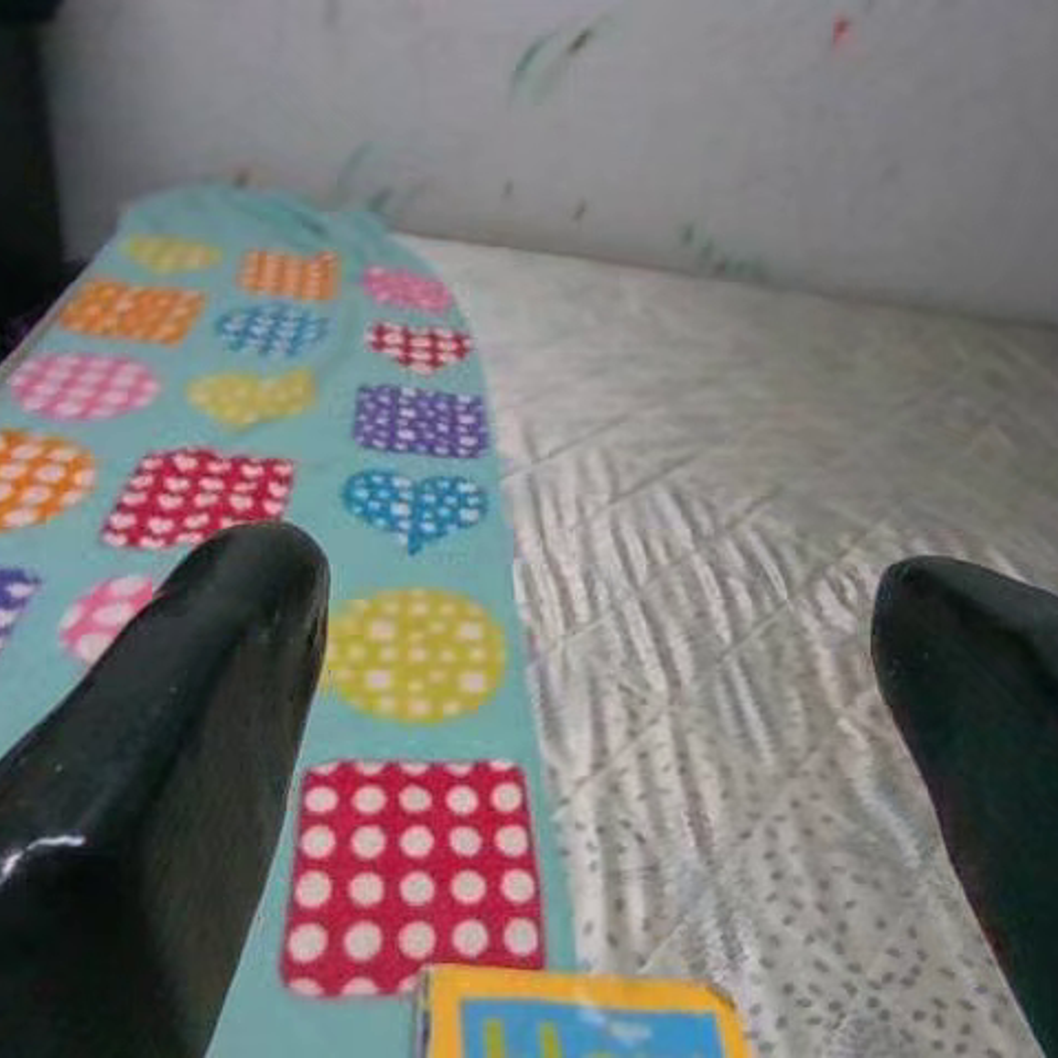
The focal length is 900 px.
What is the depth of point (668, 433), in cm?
96.0
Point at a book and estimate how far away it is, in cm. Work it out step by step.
Pixel: (576, 1019)
Edges: (424, 1011), (737, 1011)
Apparent span = 737 - 424 = 313 px
Real span ≈ 15.7 cm
Depth = focal length × real span / apparent span = 900 × 15.7 / 313 = 45.1 cm
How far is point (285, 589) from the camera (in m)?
0.087
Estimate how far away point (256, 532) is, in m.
0.093
